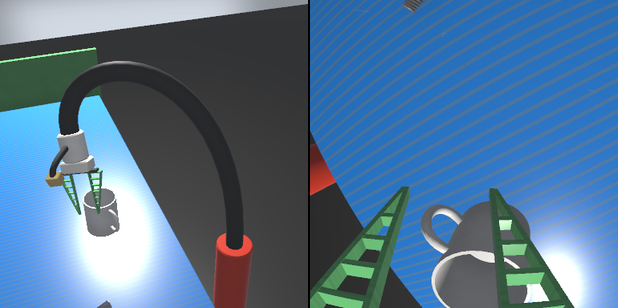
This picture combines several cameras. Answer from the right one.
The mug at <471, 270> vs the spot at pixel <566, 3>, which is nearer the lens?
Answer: the spot at pixel <566, 3>
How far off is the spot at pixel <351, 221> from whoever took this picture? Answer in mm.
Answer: around 1375 mm
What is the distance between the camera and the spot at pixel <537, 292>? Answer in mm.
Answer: around 295 mm
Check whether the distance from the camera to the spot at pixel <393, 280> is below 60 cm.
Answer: no
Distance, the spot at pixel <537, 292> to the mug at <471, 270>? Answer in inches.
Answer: around 4.2 in
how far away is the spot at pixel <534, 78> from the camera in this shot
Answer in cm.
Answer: around 23.9 cm
